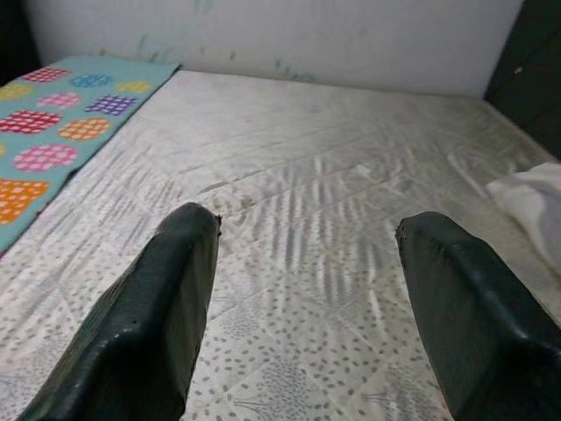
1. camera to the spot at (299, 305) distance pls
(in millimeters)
547 mm
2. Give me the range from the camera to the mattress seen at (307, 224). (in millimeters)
703 mm
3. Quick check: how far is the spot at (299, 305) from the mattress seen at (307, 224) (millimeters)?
196 mm
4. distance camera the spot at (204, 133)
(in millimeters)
983 mm
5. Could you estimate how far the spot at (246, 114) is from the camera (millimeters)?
1113 mm
